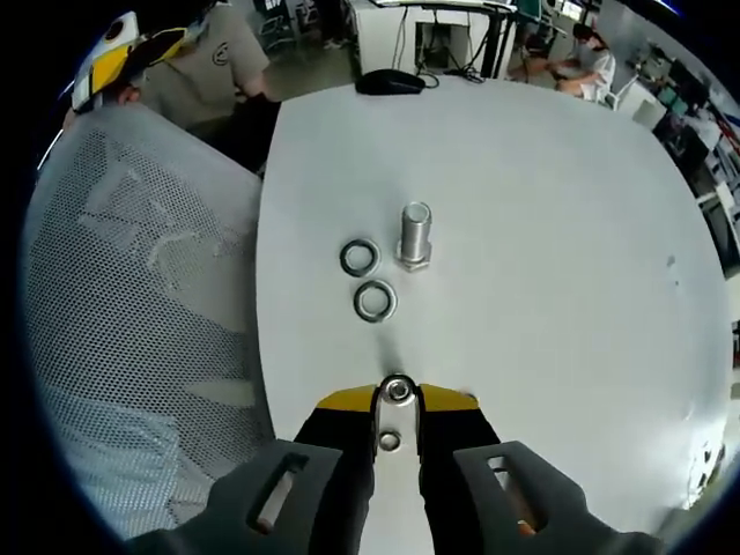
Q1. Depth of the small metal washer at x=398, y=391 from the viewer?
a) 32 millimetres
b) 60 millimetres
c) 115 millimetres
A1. c

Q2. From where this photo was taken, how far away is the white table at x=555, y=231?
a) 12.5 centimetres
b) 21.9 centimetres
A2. b

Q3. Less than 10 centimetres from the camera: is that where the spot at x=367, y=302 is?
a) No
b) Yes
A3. a

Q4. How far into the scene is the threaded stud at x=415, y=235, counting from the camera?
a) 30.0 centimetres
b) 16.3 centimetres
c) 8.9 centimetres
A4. b

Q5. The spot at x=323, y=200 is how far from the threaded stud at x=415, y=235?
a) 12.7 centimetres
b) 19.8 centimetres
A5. a

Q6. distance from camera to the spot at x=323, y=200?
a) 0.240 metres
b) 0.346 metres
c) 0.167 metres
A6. a

